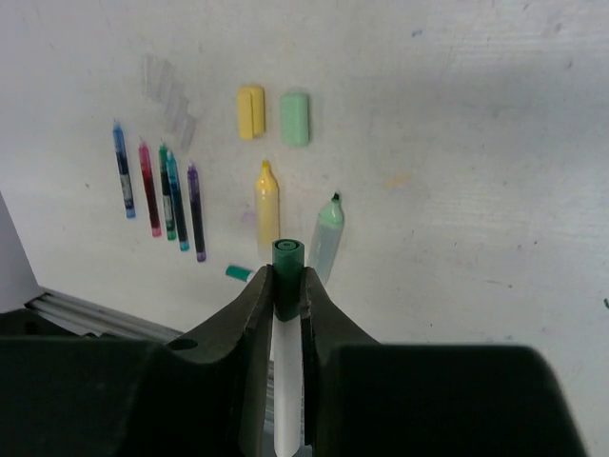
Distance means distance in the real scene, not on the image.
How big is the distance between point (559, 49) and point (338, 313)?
0.772 ft

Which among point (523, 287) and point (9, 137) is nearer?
point (523, 287)

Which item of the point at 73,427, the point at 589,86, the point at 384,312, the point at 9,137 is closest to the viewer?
the point at 73,427

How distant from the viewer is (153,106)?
15.49 inches

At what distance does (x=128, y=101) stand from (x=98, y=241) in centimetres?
23.4

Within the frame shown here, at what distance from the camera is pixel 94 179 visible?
491mm

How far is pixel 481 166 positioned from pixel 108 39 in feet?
1.273

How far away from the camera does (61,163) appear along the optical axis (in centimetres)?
51.4

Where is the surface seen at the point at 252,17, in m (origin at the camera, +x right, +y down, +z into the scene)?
(-0.043, -0.179, 0.306)

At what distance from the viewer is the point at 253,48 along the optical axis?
0.316 metres

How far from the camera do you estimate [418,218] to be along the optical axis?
1.002ft

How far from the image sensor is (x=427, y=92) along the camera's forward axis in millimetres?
267

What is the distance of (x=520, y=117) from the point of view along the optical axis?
0.246m

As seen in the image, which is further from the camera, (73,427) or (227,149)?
(227,149)

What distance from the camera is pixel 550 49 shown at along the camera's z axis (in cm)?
22.6

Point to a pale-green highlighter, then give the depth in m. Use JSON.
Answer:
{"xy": [326, 238], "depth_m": 0.339}

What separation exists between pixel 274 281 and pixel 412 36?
21.3 cm

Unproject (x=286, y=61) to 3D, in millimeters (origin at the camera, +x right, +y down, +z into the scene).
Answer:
(-15, -143, 307)

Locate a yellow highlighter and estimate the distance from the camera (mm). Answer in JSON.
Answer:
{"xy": [266, 205], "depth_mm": 356}
